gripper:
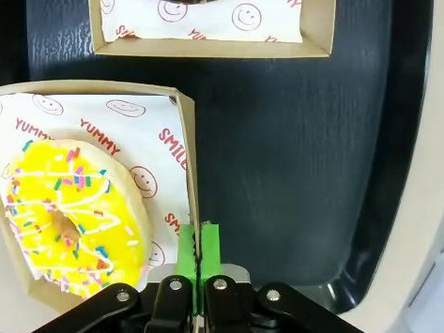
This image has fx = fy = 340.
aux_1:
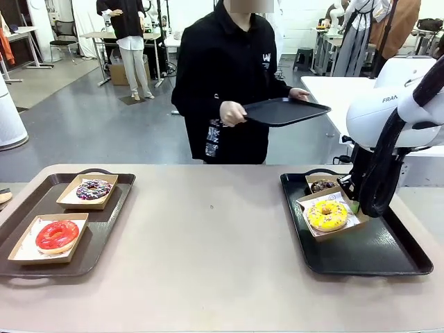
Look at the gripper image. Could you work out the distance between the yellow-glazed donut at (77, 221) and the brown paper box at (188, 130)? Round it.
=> approximately 0.07 metres
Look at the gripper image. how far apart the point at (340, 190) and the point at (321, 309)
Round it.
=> approximately 0.17 metres
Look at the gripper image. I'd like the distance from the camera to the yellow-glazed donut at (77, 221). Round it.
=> approximately 0.15 metres
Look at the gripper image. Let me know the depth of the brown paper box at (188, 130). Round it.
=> approximately 0.14 metres
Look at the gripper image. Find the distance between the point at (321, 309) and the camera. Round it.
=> approximately 0.09 metres
